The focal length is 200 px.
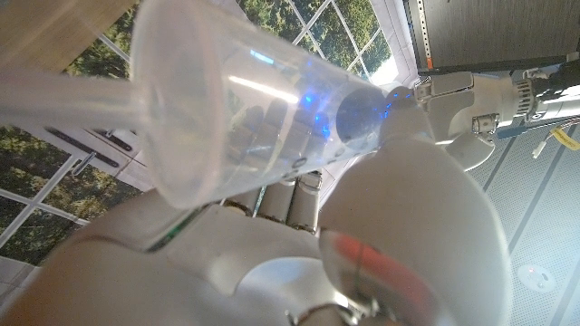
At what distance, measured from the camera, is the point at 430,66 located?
191.4cm

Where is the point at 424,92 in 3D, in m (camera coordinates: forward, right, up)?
(0.297, 0.192, 0.105)

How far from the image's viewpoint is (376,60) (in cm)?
78.0

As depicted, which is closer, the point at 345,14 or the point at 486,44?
the point at 345,14

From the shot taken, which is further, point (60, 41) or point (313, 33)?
point (313, 33)

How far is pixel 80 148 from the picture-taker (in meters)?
0.422

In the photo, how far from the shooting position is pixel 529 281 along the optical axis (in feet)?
3.364

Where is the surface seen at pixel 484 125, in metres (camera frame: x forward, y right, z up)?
(0.263, 0.247, 0.054)

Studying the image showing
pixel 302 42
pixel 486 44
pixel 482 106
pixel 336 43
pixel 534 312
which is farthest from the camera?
pixel 486 44

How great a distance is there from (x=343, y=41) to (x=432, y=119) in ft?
1.680

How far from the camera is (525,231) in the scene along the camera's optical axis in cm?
112.8

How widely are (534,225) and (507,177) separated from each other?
1.003 ft

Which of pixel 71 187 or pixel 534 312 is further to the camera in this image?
pixel 534 312

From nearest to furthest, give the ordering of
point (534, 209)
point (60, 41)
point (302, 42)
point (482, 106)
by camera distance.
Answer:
point (482, 106)
point (60, 41)
point (302, 42)
point (534, 209)

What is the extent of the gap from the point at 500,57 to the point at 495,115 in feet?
6.279

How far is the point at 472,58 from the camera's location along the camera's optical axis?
5.345 feet

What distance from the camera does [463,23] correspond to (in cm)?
151.8

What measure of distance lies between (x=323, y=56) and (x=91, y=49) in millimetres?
567

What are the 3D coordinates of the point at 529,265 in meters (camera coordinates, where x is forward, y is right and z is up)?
(1.051, 1.223, -0.458)

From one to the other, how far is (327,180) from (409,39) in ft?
2.042

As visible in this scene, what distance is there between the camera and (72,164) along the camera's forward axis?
42.2 centimetres

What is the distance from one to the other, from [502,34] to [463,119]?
185.0cm

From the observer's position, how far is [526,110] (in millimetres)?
243
